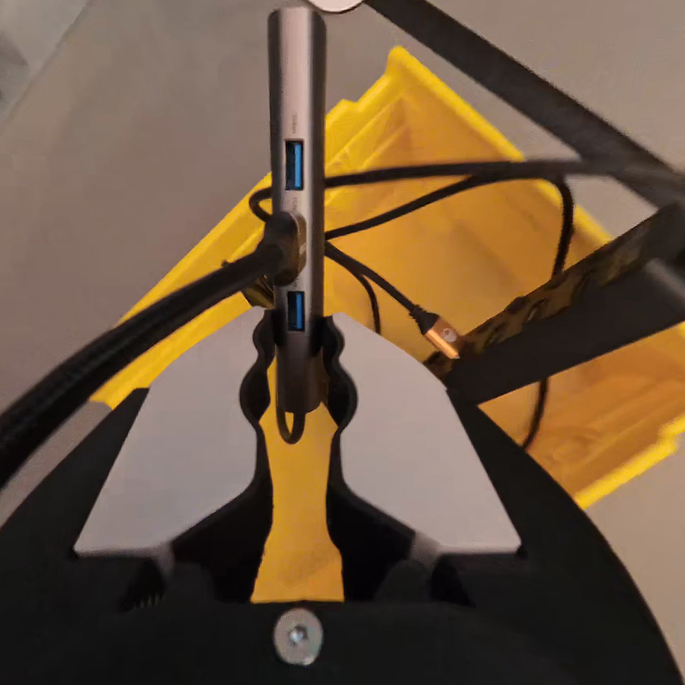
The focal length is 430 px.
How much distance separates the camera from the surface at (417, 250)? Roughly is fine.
In this image, the depth of the surface at (417, 250) is roughly 30 cm.
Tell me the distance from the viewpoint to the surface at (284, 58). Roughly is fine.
In this image, the depth of the surface at (284, 58) is roughly 11 cm.
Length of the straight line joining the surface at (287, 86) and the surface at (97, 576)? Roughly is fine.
Taking depth into account, the surface at (287, 86) and the surface at (97, 576) are 11 cm apart.
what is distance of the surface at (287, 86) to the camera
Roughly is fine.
In camera coordinates, the surface at (287, 86) has a depth of 11 cm.
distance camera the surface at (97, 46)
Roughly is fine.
The z-distance from the camera to the surface at (97, 46) is 39 cm.
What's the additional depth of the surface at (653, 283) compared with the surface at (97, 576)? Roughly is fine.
The depth of the surface at (653, 283) exceeds that of the surface at (97, 576) by 8 cm.
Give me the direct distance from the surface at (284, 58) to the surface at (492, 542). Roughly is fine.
As the crow flies, the surface at (284, 58) to the surface at (492, 542) is 12 cm.
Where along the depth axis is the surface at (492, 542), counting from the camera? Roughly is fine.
In this image, the depth of the surface at (492, 542) is roughly 7 cm.
